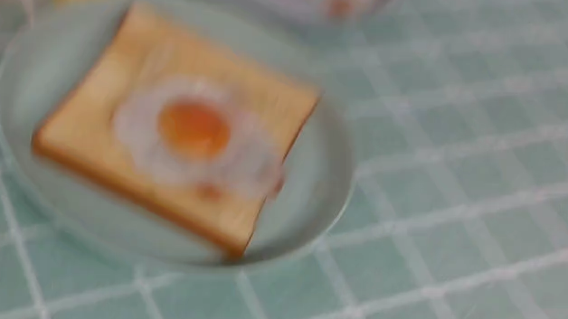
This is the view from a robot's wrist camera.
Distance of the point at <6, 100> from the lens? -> 15.0 inches.
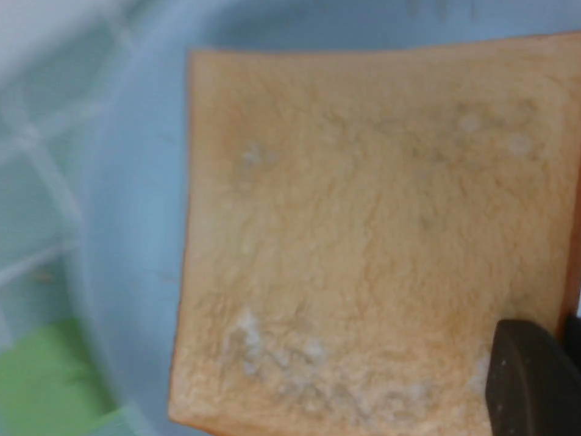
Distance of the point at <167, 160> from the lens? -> 8.6 inches.
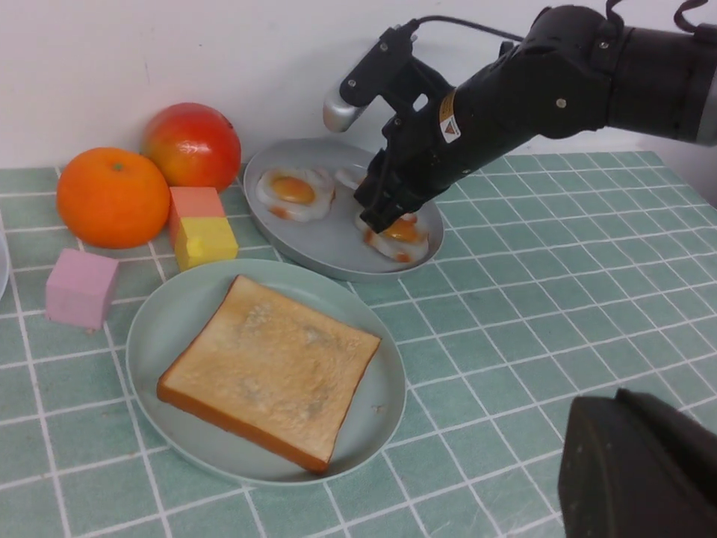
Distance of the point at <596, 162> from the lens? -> 33.9 inches.
